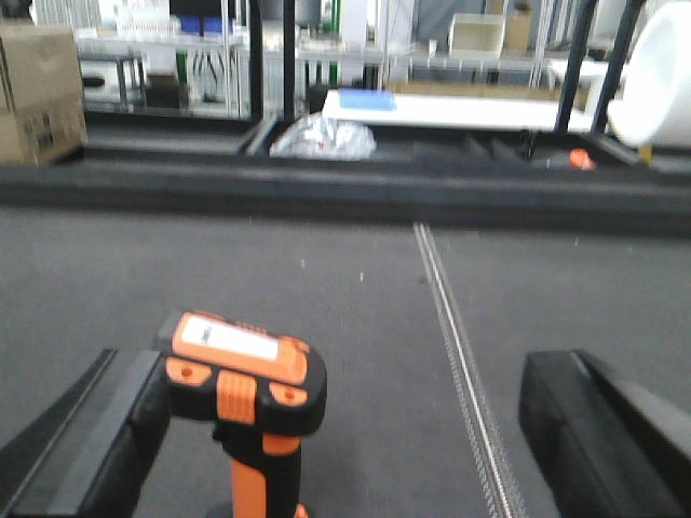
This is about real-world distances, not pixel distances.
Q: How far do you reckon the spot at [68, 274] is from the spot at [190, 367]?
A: 535 millimeters
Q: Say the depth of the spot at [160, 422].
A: 99 millimeters
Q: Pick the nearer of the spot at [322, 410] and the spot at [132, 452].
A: the spot at [132, 452]
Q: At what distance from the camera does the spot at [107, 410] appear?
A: 88 millimeters
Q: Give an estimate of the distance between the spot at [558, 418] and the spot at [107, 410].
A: 75 millimeters
